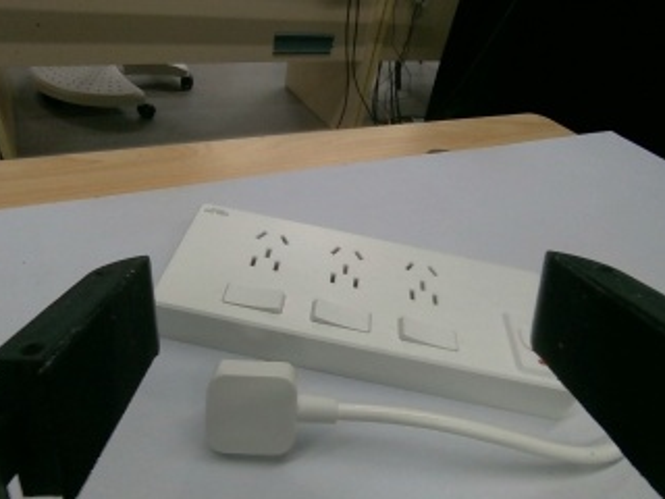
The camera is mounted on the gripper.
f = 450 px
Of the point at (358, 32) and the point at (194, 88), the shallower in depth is the point at (358, 32).
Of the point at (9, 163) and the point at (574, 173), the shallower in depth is the point at (9, 163).
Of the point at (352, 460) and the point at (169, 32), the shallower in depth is the point at (352, 460).
